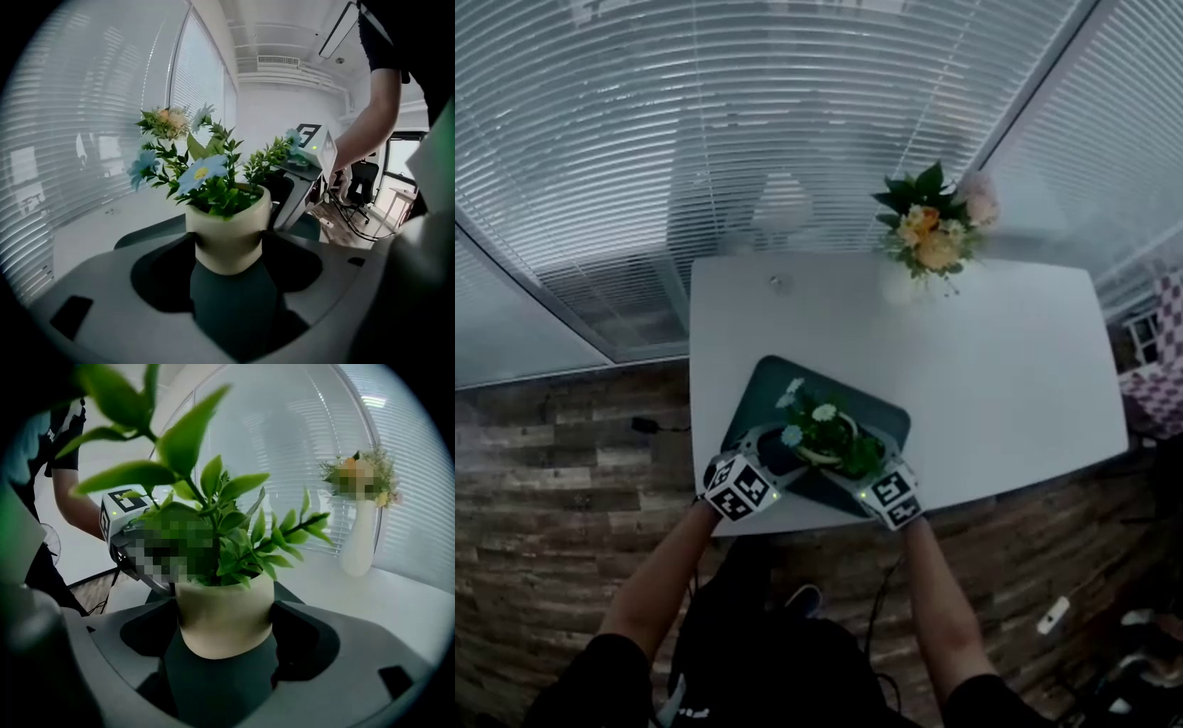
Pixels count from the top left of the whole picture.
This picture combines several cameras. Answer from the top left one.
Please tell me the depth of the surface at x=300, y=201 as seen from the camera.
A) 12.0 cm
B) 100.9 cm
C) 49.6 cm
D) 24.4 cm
A
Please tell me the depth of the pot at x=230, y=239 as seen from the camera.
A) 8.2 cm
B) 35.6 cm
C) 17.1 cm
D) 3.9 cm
A
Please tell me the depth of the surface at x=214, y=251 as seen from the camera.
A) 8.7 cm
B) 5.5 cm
A
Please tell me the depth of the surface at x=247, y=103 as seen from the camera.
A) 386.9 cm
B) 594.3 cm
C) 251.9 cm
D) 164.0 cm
C
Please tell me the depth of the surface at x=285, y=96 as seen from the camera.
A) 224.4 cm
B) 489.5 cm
A
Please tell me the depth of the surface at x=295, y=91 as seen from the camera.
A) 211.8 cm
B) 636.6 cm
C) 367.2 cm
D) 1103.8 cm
A
